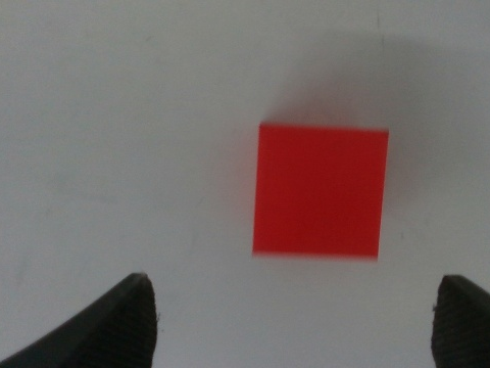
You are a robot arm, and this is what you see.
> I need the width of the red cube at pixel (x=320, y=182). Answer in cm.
4.8
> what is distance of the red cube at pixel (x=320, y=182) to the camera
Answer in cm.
17.1
